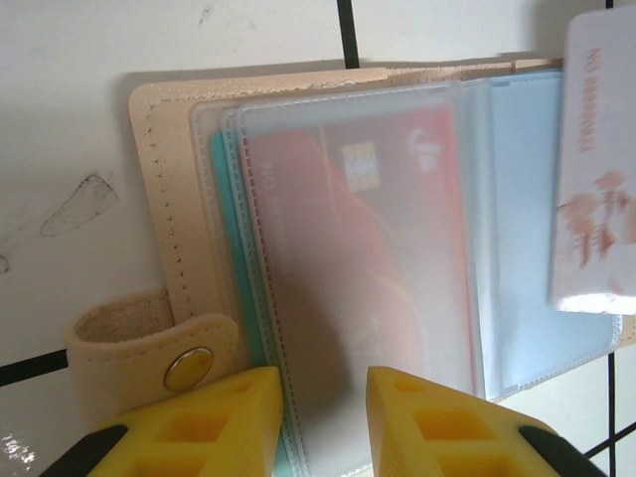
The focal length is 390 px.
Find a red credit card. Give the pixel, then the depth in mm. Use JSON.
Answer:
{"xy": [388, 258], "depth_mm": 97}

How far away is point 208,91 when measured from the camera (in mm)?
82

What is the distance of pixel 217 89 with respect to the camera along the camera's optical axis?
0.083m

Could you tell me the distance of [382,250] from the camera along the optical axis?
3.78 inches

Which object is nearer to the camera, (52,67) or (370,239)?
(52,67)

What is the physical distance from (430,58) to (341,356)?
81 mm

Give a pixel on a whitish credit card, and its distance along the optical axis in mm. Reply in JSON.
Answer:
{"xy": [597, 180], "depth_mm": 112}

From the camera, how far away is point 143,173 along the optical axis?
7.9 cm

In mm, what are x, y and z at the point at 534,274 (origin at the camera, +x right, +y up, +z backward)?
(66, -10, -119)

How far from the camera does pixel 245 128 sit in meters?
0.083

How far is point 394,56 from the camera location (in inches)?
3.92

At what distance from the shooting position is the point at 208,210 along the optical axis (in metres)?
0.083

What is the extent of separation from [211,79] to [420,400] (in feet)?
0.253

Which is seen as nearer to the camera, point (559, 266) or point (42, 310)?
point (42, 310)

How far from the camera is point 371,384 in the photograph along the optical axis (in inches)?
3.33

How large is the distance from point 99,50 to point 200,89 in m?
0.019

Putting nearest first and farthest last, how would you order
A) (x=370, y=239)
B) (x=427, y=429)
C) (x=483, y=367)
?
(x=427, y=429) → (x=370, y=239) → (x=483, y=367)

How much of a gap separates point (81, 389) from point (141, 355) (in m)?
0.013

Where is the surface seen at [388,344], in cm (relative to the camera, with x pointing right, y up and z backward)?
(1.8, -2.6, -10.0)
